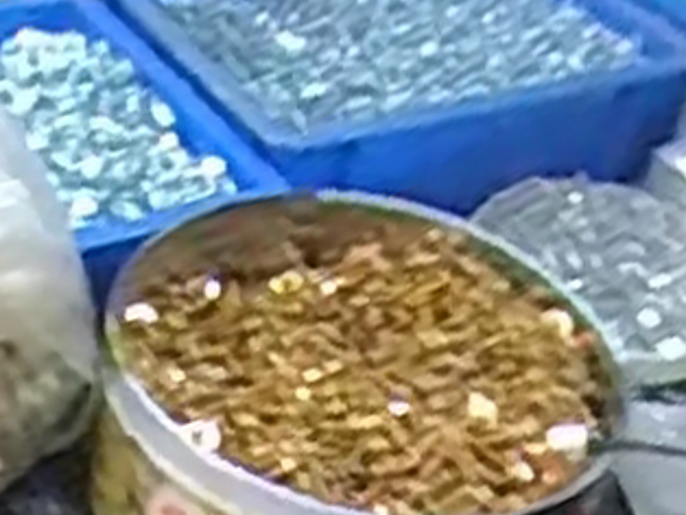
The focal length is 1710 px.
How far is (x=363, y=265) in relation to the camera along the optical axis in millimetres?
535

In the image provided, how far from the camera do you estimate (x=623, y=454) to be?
0.472m

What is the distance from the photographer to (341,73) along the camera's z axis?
2.118 feet

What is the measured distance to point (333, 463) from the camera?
465 mm

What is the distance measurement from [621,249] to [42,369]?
0.250 metres

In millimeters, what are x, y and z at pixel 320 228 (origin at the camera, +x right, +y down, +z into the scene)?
(-8, -9, 554)

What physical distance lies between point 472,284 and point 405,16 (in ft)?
0.594

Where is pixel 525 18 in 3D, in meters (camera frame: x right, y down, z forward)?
(0.071, -0.094, 0.691)

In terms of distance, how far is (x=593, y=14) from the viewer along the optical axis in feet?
2.280

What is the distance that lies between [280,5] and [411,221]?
15.6 cm

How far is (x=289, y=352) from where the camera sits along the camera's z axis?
19.66 inches

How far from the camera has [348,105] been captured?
633mm

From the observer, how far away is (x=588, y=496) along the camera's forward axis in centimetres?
47.4

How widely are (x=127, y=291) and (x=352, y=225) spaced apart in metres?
0.084

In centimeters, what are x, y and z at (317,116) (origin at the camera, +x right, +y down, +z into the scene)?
(-0.9, -5.1, 63.1)

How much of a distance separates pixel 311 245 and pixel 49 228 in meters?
0.129

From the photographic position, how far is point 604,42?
26.54 inches

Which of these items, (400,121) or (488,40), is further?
(488,40)

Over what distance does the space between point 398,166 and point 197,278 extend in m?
0.090
